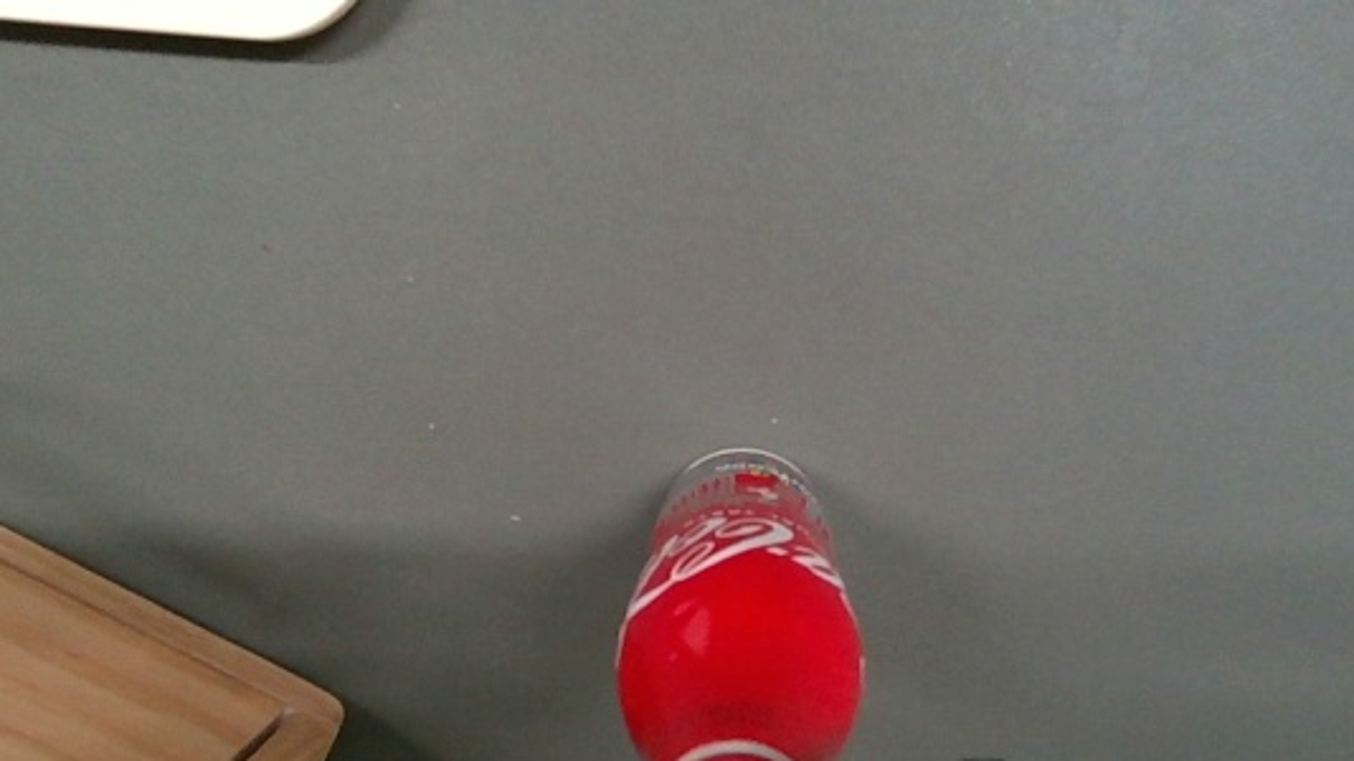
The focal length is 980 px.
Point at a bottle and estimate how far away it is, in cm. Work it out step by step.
Pixel: (741, 645)
Endpoints: (627, 720), (853, 720)
Size in the image = 853 - 627 = 226 px
Actual size ≈ 4.2 cm
Depth = focal length * actual size / size in the image = 980 * 4.2 / 226 = 18.2 cm
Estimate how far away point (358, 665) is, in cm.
31.8
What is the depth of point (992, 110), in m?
0.286
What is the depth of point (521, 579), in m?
0.313
